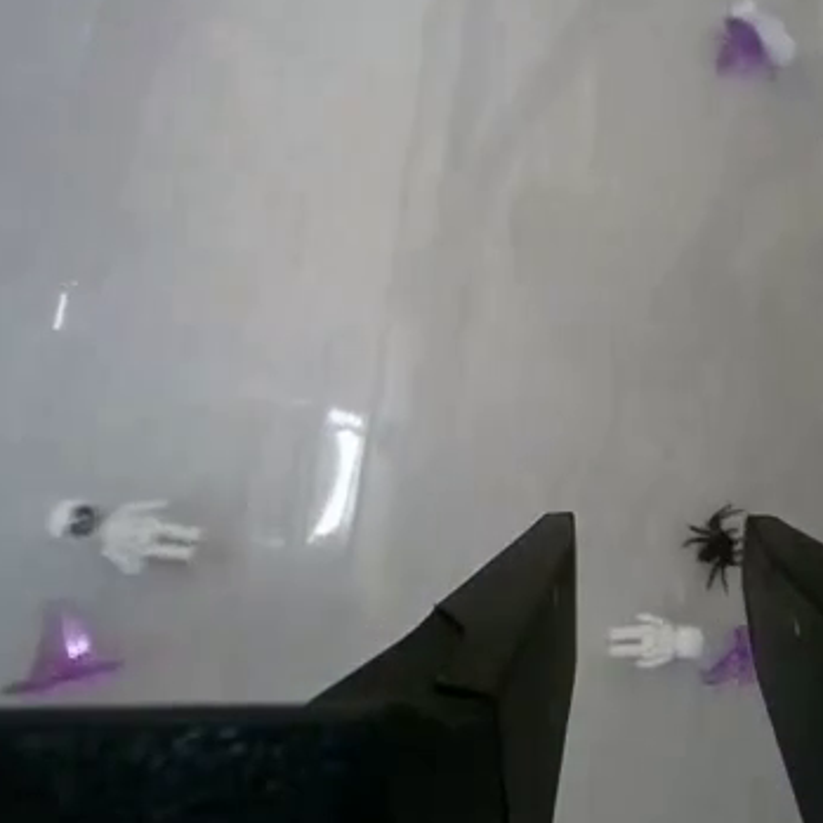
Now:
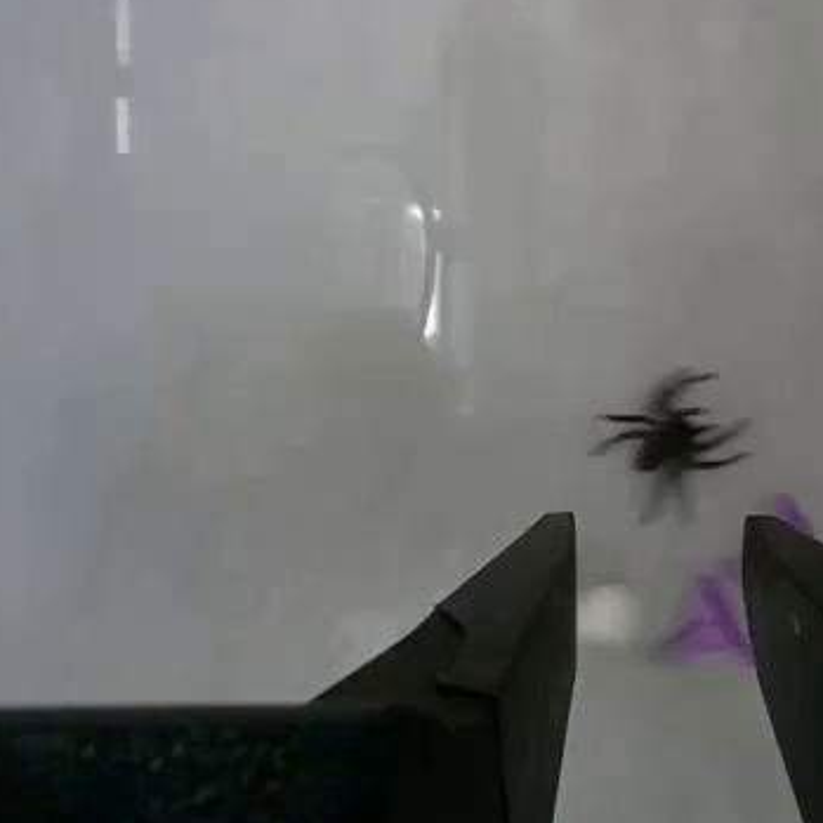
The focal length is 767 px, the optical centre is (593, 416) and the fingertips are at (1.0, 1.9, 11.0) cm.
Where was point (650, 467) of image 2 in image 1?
[708, 559]
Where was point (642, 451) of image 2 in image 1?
[705, 549]
